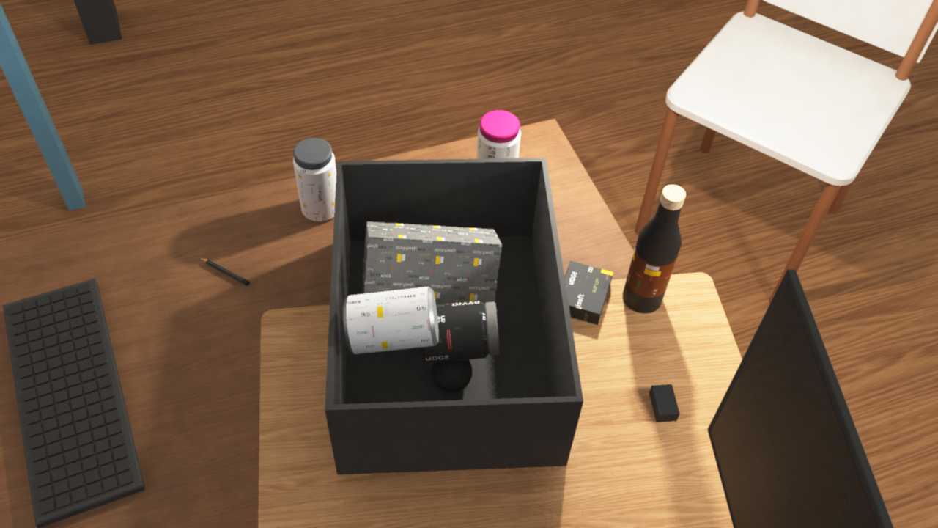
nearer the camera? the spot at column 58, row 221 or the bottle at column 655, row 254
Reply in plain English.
The bottle at column 655, row 254 is in front.
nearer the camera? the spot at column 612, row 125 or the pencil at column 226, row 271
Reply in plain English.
The pencil at column 226, row 271 is in front.
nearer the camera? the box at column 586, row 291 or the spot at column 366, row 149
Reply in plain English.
The box at column 586, row 291 is in front.
